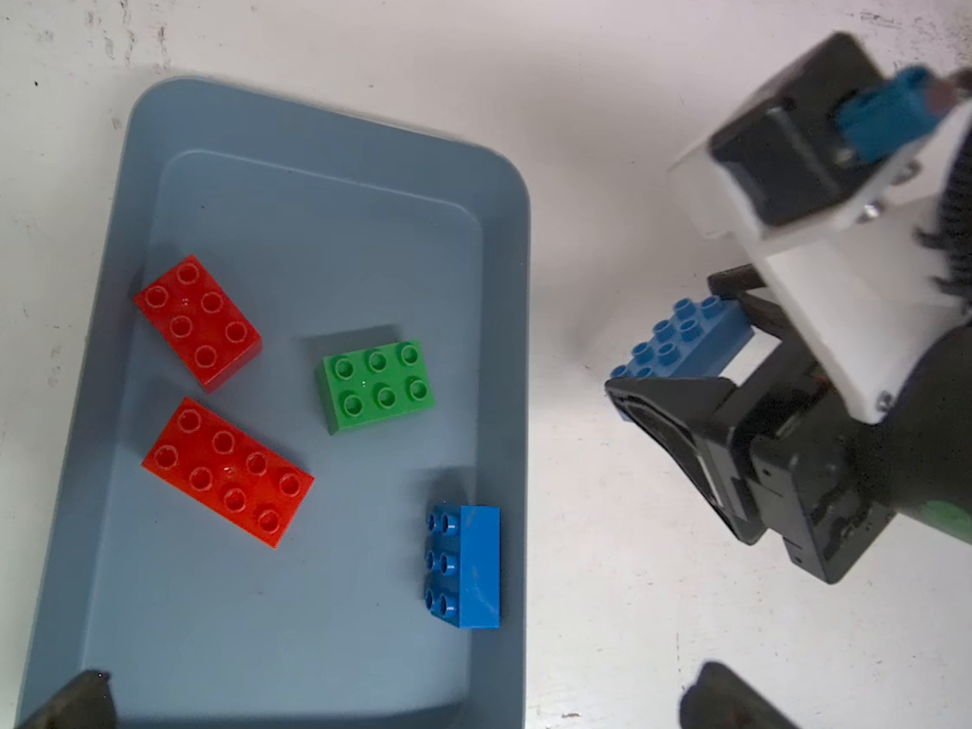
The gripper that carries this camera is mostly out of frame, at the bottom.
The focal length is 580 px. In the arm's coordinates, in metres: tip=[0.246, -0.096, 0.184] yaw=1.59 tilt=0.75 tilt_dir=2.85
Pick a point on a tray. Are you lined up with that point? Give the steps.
Tray: pixel (512, 396)
Going straight down, the gripper lands at: (299, 581)
Error right in the image: about 0.098 m
Error up in the image: about 0.080 m
Image right, in the arm's axes = (cos(yaw), sin(yaw)) = (cos(1.59), sin(1.59)) = (-0.019, 1.000)
Image up, in the arm's axes = (-sin(yaw), cos(yaw)) = (-1.000, -0.019)
Move = error right * image right + error up * image up = 0.098 * (-0.019, 1.000) + 0.080 * (-1.000, -0.019) = (-0.082, 0.096) m
New position = tip + move = (0.246, -0.096) + (-0.082, 0.096) = (0.164, 0.000) m
Distance to move = sqrt((-0.082)^2 + 0.096^2) = 0.126 m
Lined up (within 0.02 m)? 0.126 >= 0.02, so no
